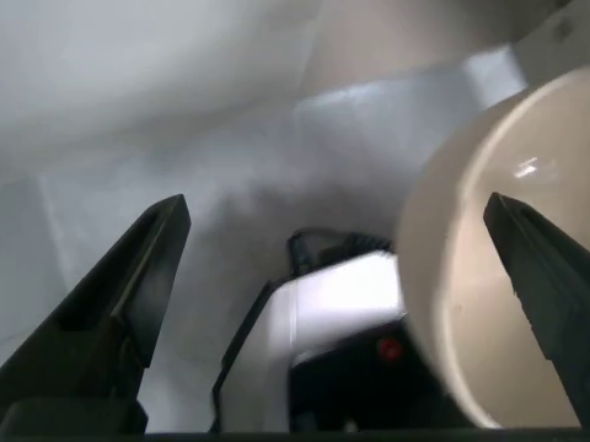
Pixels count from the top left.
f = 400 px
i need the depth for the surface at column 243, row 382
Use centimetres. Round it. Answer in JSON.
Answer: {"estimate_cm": 48}
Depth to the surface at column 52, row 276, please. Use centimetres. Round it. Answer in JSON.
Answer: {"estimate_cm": 65}
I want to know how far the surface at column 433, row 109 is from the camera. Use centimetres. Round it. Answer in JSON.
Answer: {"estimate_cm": 76}
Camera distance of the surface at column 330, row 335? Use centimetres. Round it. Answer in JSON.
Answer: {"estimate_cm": 48}
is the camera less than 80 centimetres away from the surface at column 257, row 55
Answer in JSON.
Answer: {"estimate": true}
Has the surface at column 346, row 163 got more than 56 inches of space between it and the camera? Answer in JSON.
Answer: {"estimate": false}
